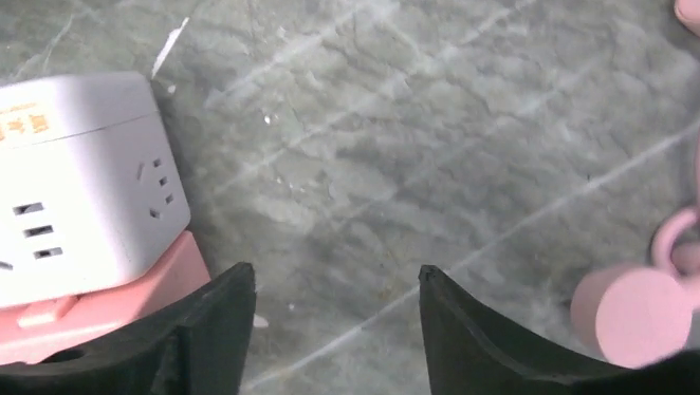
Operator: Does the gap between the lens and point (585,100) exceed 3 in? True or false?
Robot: True.
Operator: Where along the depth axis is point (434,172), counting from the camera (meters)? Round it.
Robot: Approximately 0.18 m.
